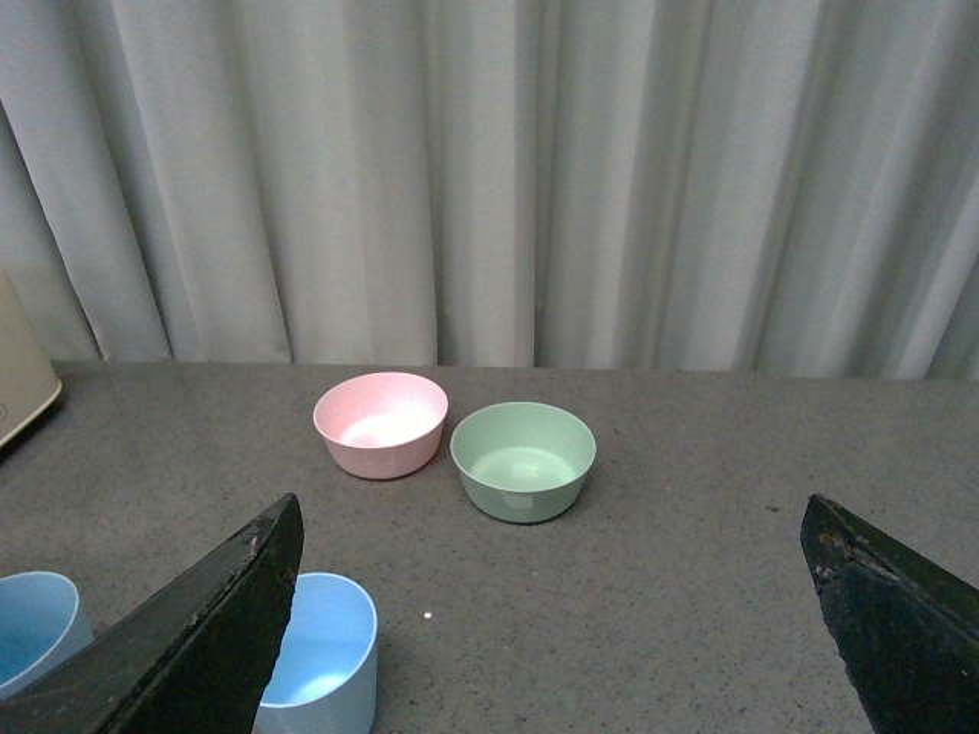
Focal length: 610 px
If the end effector travels 20 centimeters straight along where it's pointed, does it stop short of the blue cup @ (314,704)? Answer yes or no.
Answer: No
For the gripper to line up with the blue cup @ (314,704), what vertical move in the gripper frame is needed?
Answer: Just 20.9 centimeters down.
How far do I shift left or right to line up with the blue cup @ (314,704)?
Answer: My estimate is 9.1 centimeters left.
